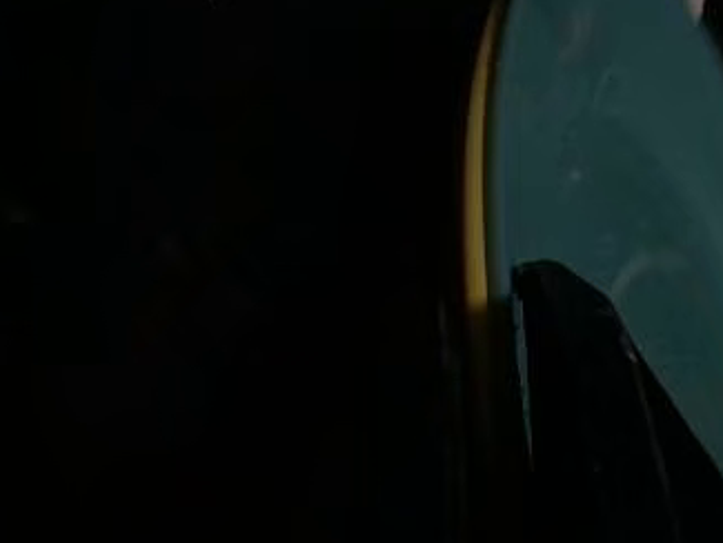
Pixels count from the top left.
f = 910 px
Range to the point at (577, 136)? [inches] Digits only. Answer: 7.0
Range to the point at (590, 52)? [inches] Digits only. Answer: 7.1
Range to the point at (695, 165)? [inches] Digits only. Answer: 8.7
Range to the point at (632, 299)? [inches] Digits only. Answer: 7.7
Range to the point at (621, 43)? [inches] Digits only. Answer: 7.4
